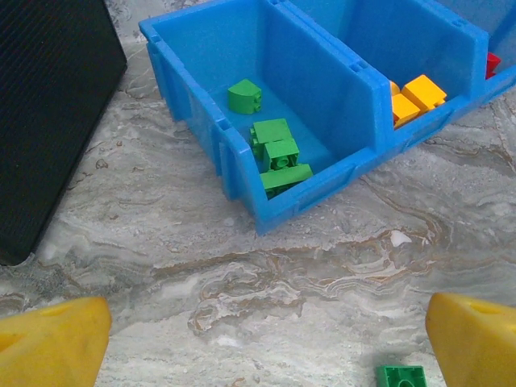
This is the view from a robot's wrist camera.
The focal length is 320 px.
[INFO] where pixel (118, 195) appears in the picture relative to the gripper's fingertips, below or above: above
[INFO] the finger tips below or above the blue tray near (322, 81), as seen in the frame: below
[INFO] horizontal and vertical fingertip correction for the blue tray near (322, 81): 2.4 inches right and 1.4 inches up
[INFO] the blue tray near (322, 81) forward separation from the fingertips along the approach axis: 11.6 inches
